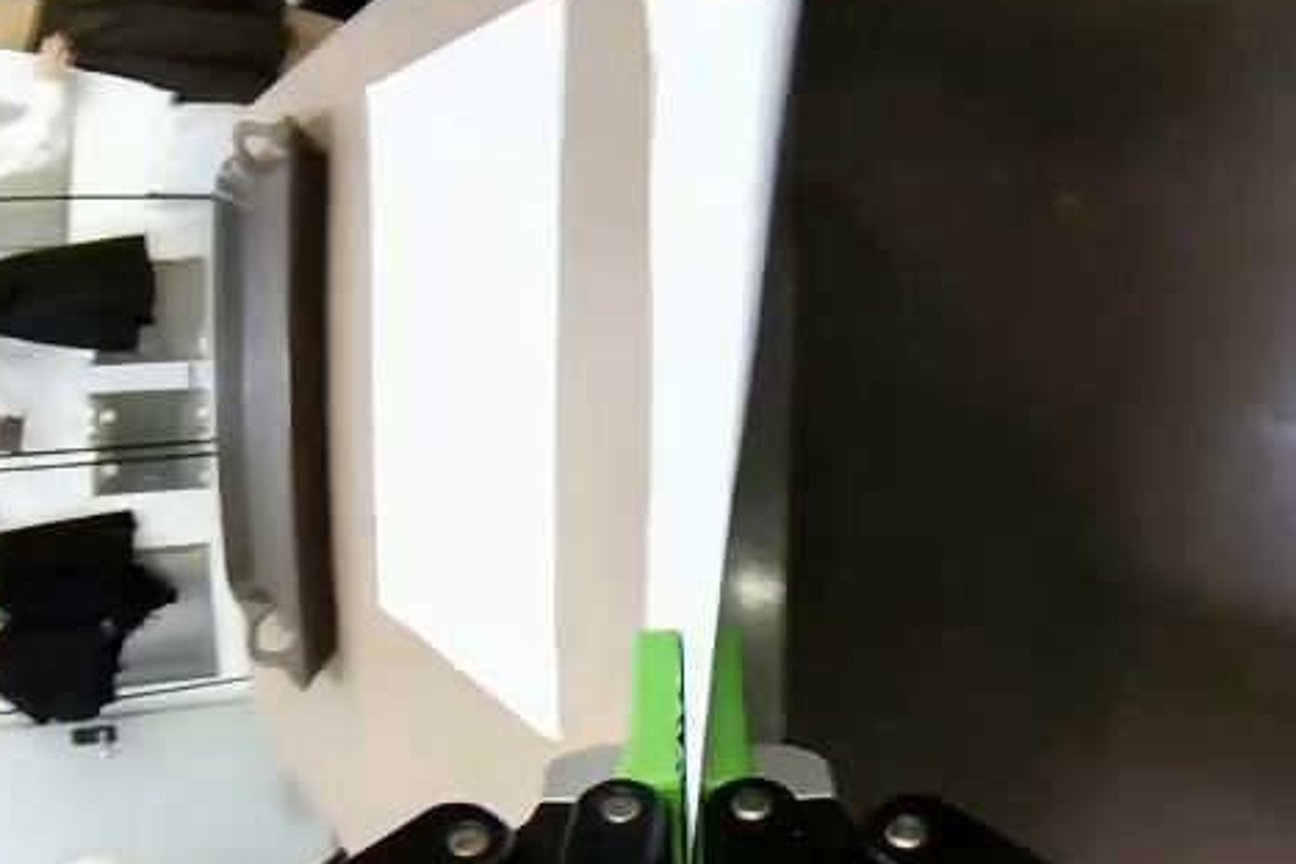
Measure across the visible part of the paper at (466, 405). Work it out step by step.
True size ~ 30.0 cm
Endpoints: (466, 37), (466, 674)
Apparent size = 674 - 37 = 637 px
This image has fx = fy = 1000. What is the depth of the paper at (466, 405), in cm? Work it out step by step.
Distance from the camera = focal length * true size / apparent size = 1000 * 30.0 / 637 = 47.1 cm
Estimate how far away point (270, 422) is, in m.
0.754
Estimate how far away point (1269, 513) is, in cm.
15.8
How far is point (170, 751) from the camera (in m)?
4.066
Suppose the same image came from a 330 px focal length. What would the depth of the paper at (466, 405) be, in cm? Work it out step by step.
Distance from the camera = focal length * true size / apparent size = 330 * 30.0 / 637 = 15.5 cm
